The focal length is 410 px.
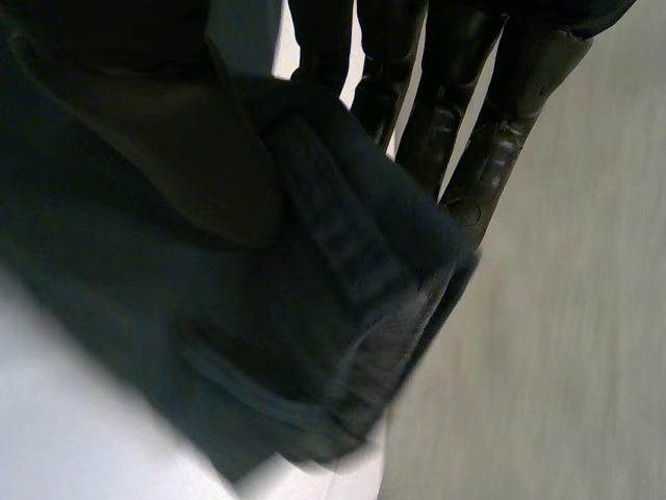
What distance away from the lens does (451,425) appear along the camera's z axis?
1.963 ft

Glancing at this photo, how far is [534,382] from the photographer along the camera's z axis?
547 millimetres

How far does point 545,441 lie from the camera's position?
0.537 metres

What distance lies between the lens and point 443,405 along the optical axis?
1.985ft

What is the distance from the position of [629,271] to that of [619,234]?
4.6cm

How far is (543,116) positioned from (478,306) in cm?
28.0

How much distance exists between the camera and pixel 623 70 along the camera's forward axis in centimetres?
51.9

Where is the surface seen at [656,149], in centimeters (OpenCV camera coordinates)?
(40.1, -11.9, 49.8)

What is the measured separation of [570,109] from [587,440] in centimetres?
43.0

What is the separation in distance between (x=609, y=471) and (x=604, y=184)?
0.357m

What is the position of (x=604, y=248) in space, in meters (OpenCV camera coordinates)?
(0.350, 0.002, 0.518)

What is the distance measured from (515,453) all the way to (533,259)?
0.265 metres

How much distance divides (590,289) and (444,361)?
219 millimetres

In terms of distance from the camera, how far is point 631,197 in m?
0.507

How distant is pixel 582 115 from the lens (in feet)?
1.768

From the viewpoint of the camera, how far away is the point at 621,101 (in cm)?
51.8

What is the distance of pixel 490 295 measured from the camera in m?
0.582

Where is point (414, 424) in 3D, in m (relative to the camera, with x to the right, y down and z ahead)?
(0.131, 0.272, 0.625)
